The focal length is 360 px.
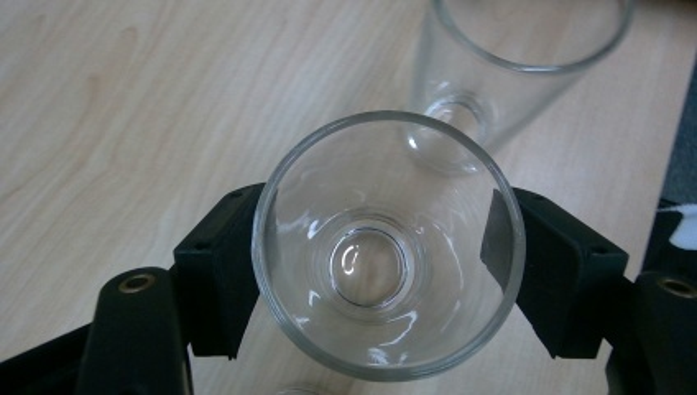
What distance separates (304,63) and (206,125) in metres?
0.07

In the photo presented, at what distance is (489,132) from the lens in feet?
0.71

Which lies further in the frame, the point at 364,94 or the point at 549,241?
the point at 364,94

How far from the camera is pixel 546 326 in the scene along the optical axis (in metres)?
0.08

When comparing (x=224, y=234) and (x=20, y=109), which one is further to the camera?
(x=20, y=109)

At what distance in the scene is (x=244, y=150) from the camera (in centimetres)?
21.7

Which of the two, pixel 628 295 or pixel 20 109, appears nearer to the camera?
pixel 628 295

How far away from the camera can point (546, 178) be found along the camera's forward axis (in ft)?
0.68

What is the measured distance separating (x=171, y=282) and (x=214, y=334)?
1.5 cm

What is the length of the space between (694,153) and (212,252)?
0.30 metres

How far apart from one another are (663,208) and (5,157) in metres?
0.41

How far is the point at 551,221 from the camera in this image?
0.08 metres

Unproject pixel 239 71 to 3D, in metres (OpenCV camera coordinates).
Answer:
(-0.071, -0.082, 0.232)

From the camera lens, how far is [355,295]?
0.18m

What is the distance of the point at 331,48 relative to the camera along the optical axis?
23.5 cm

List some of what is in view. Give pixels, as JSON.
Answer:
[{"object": "clear glass", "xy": [387, 247]}]

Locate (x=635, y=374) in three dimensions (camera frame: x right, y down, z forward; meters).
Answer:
(0.050, 0.031, 0.062)

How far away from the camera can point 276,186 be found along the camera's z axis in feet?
0.27
